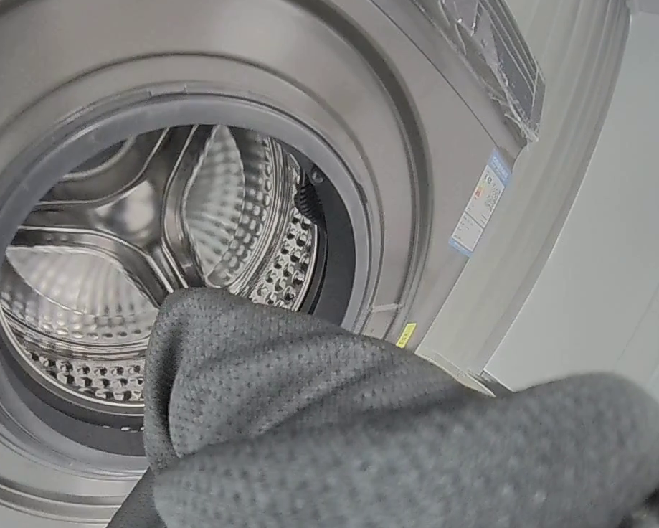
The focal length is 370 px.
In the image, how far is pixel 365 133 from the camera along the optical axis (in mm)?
274

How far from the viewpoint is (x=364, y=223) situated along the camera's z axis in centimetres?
30.1

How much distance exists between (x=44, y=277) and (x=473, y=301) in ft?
5.873

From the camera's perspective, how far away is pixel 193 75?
18.1 cm

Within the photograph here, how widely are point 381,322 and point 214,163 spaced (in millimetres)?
319

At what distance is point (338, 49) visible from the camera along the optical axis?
227 mm

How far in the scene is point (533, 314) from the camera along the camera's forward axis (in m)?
2.230

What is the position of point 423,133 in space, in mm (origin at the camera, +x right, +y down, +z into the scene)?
(78, -104, 297)

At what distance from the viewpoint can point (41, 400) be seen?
0.756 feet

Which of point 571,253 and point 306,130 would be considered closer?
point 306,130

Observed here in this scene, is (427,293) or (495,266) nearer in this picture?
(427,293)

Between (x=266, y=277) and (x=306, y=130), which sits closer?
(x=306, y=130)

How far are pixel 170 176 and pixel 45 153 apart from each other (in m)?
0.316

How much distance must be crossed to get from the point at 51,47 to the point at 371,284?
0.296 m

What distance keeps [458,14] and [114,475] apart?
46.4 centimetres

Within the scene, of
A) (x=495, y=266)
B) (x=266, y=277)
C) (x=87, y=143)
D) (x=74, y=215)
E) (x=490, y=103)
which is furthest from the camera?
(x=495, y=266)

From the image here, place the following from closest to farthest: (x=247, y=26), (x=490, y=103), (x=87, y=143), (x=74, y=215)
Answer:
1. (x=87, y=143)
2. (x=247, y=26)
3. (x=490, y=103)
4. (x=74, y=215)

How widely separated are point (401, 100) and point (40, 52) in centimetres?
23.6

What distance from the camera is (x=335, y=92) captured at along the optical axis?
24.4 centimetres

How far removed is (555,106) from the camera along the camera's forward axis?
1.565 metres

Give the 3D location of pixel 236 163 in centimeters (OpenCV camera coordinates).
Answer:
(-13.4, -15.1, 53.0)

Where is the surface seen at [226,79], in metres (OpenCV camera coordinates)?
(-0.054, -0.105, 0.194)

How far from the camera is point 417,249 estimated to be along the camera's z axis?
363 millimetres
